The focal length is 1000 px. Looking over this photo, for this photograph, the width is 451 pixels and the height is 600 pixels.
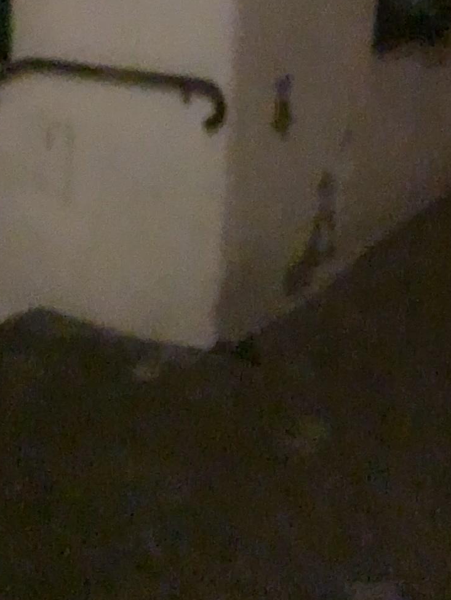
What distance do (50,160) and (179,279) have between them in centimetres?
63

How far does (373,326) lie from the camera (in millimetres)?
3486

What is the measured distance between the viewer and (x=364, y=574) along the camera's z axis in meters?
2.24

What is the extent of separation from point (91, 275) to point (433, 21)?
1.71 metres

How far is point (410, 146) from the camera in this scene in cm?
425

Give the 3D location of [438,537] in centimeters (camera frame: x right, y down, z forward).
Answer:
(50, 55, 239)

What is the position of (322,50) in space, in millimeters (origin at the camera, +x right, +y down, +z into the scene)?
(321, -826, 3225)

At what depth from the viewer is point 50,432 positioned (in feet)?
9.08

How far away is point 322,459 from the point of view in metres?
2.67

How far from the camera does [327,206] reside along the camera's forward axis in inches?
140

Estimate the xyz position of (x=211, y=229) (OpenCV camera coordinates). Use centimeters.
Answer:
(-4, -22, 302)

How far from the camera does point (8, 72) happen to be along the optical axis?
3.32 m

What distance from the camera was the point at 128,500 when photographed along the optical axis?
2466mm

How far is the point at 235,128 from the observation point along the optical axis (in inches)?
116
